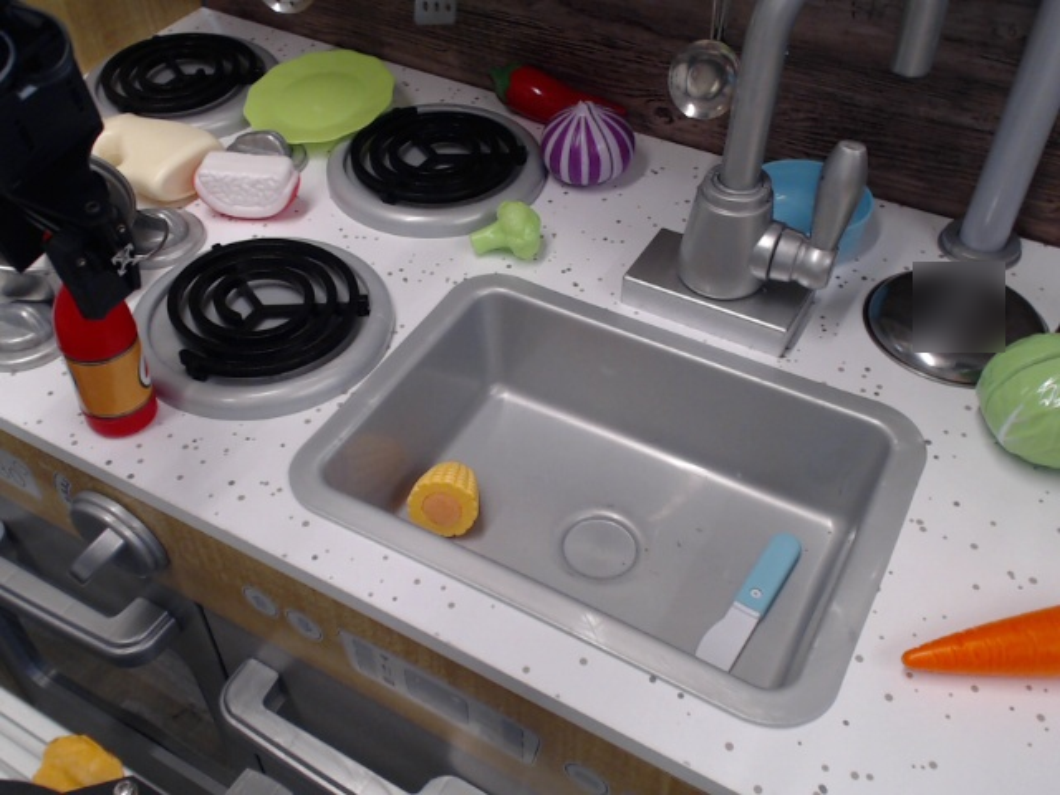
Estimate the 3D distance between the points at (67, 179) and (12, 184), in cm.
1.8
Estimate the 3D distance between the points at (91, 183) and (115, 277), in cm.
5.3
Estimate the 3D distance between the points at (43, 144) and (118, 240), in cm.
4.2
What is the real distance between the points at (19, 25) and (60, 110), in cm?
3.0
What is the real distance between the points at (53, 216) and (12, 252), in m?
0.055
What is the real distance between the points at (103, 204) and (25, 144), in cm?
3.5
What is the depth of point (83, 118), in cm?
37.7
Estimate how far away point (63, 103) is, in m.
0.366
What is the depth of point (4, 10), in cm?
33.0
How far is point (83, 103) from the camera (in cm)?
37.4
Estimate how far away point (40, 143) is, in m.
0.366
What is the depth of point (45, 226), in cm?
38.9
